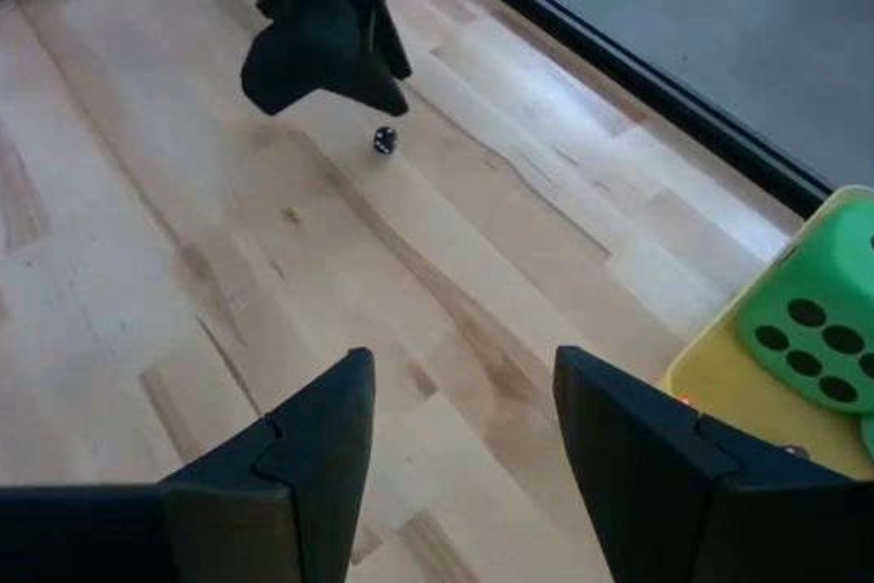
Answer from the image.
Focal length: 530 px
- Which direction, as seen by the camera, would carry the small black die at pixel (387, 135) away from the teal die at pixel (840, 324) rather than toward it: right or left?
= left
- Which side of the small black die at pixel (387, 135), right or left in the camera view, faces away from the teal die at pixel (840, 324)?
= left
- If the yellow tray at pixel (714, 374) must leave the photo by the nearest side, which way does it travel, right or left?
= right
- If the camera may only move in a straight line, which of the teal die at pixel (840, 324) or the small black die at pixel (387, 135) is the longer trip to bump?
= the small black die
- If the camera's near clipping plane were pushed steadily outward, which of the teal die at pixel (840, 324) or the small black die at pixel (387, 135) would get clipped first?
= the teal die
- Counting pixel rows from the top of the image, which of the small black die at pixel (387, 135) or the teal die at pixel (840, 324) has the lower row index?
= the small black die
